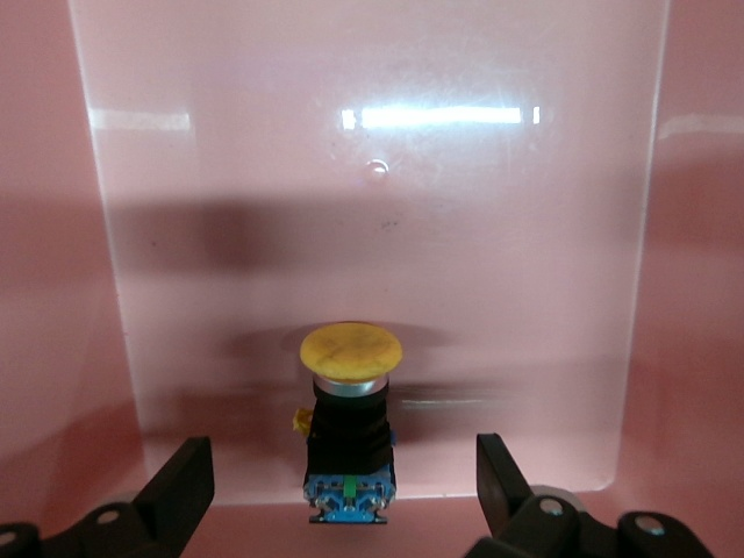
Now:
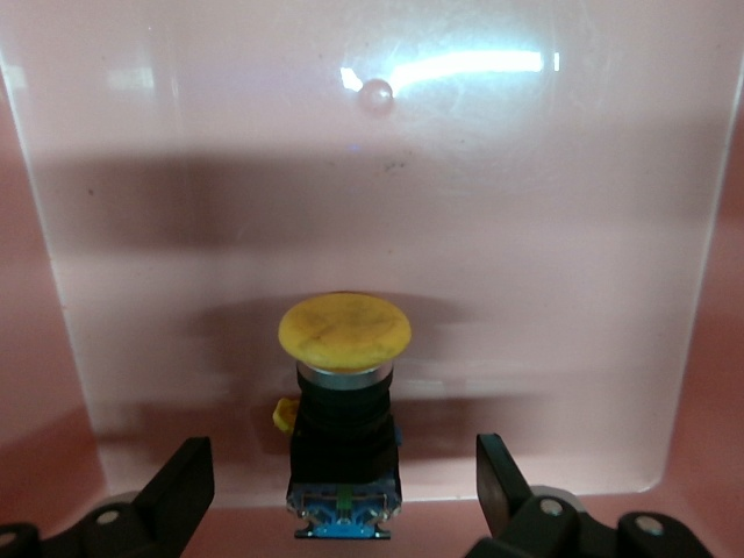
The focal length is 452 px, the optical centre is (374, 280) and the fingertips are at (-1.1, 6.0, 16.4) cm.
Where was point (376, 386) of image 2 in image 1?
[375, 394]
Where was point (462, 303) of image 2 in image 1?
[444, 331]
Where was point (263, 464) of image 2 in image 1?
[284, 459]
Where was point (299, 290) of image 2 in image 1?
[315, 318]
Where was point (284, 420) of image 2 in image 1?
[301, 424]
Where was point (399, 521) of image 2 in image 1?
[394, 509]
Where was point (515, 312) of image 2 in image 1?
[487, 336]
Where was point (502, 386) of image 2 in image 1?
[478, 396]
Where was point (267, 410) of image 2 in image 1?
[288, 416]
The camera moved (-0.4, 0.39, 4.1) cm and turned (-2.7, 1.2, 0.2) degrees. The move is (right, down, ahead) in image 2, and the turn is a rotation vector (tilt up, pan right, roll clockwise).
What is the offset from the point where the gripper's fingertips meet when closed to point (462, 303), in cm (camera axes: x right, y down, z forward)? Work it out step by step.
Same point in image 1: (444, 331)
Lens distortion: small
With the camera's turn undone = (444, 331) rotated by (2.7, -1.2, -0.2) degrees = (434, 309)
Shift in x = 434 − 462 = -28 px
Pixels from centre = 434 − 374 = 60 px
Depth = (focal length × move right − pixels from centre × move ahead) / shift = (452 × (-0.4) − 60 × 4.1) / (-28) = (-180.8 − 246) / (-28) = -426.8 / (-28) = 15.2 cm
Right of the camera = (x − centre x) × depth / focal length = (462 − 374) × 15.2 / 452 = 3.0 cm
Down from the camera = (y − centre y) × depth / focal length = (303 − 280) × 15.2 / 452 = 0.8 cm
Offset = (right, down, depth) − fingertips = (3.0, 0.8, 15.2) − (-1.1, 6.0, 16.4) = (4.1, -5.2, -1.2) cm
Between the fingers? no
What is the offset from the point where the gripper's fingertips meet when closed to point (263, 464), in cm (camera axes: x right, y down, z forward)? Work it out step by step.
Same point in image 1: (284, 459)
Lens distortion: small
With the camera's turn undone = (284, 459) rotated by (2.7, -1.2, -0.2) degrees = (276, 436)
Shift in y = 436 − 464 = -28 px
Pixels from centre = 436 − 280 = 156 px
Depth = (focal length × move down − pixels from centre × move ahead) / shift = (452 × 0.39 − 156 × 4.1) / (-28) = (176.28 − 639.6) / (-28) = -463.32 / (-28) = 16.5 cm
Right of the camera = (x − centre x) × depth / focal length = (263 − 374) × 16.5 / 452 = -4.1 cm
Down from the camera = (y − centre y) × depth / focal length = (464 − 280) × 16.5 / 452 = 6.7 cm
Offset = (right, down, depth) − fingertips = (-4.1, 6.7, 16.5) − (-1.1, 6.0, 16.4) = (-3.0, 0.7, 0.1) cm
Between the fingers? maybe
